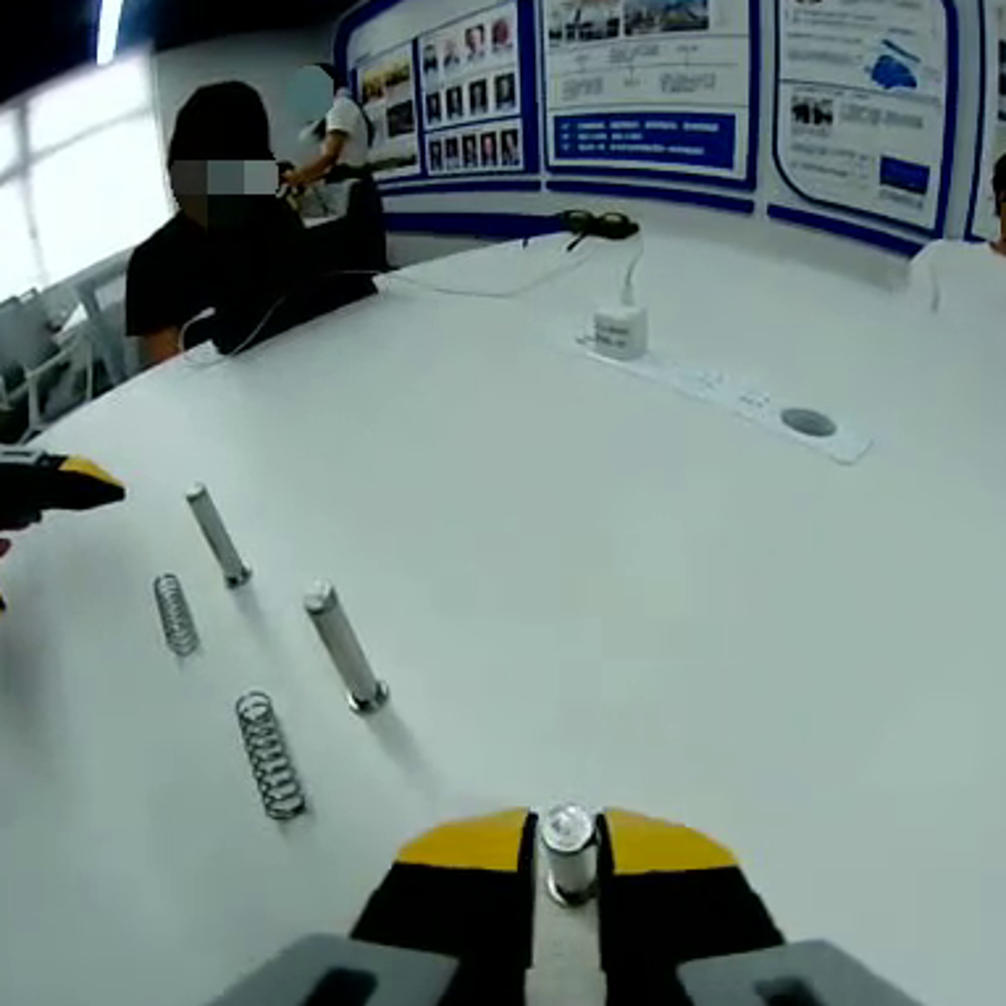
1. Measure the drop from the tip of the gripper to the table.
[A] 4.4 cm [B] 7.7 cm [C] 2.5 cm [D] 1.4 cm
A
